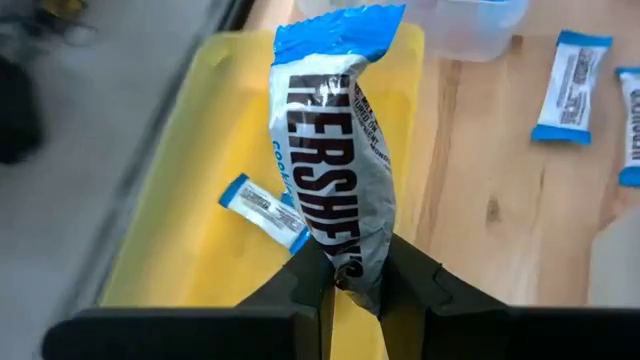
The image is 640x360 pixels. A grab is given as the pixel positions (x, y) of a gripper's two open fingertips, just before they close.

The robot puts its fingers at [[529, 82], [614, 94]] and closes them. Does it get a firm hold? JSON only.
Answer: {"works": true}

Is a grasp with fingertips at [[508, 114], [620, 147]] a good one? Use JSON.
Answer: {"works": true}

